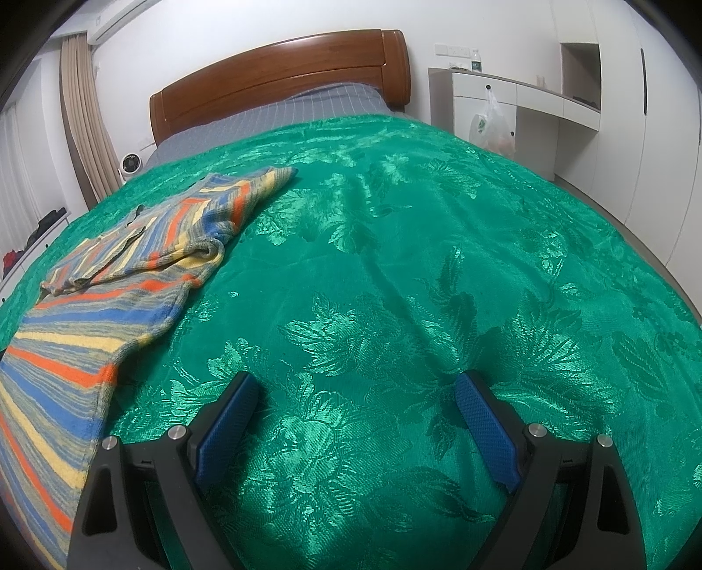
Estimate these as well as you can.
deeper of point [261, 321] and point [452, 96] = point [452, 96]
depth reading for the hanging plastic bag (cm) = 113.5
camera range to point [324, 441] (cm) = 8.8
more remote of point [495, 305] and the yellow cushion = No yellow cushion visible.
